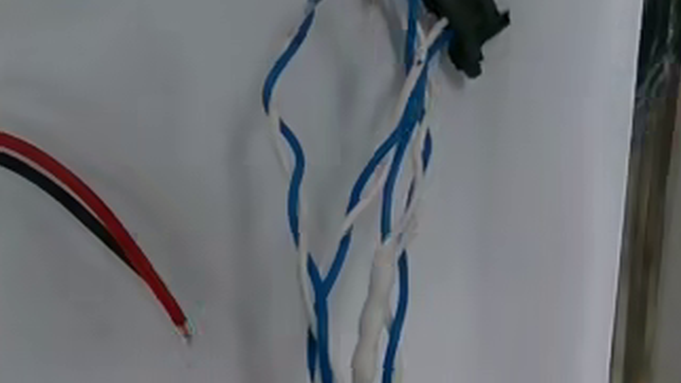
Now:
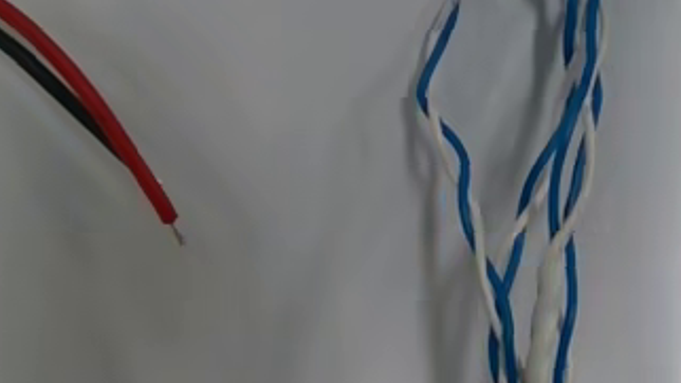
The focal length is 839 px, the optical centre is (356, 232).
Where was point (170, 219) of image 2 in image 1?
[181, 322]
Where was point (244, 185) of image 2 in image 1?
[237, 291]
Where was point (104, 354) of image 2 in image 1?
out of view
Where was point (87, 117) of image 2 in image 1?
[113, 242]
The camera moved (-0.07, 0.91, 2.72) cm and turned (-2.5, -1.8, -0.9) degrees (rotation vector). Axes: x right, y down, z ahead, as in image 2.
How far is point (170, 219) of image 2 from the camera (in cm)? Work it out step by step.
Same point in image 1: (181, 322)
Lens distortion: small
With the camera's turn undone = (181, 322) rotated by (2.5, 1.8, 0.9) degrees = (208, 282)
Parallax in y = 282 − 219 = 63 px
Pixels from centre = 282 − 232 = 50 px
Depth = (focal length × move down − pixels from centre × move ahead) ÷ parallax = (839 × 0.91 − 50 × 2.72) ÷ 63 = (763.49 − 136) ÷ 63 = 627.49 ÷ 63 = 10.0 cm
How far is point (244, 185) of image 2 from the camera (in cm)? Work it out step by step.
Same point in image 1: (237, 291)
Lens distortion: small
With the camera's turn undone = (237, 291) rotated by (2.5, 1.8, 0.9) degrees = (263, 252)
Parallax in y = 252 − 185 = 67 px
Pixels from centre = 252 − 232 = 20 px
Depth = (focal length × move down − pixels from centre × move ahead) ÷ parallax = (839 × 0.91 − 20 × 2.72) ÷ 67 = (763.49 − 54.4) ÷ 67 = 709.09 ÷ 67 = 10.6 cm
